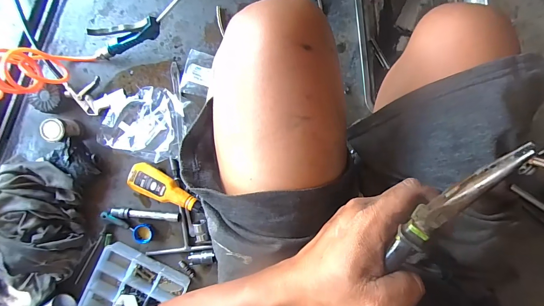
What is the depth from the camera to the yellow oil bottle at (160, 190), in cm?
62.6
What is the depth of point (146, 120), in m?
0.605
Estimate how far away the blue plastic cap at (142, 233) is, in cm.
64.1
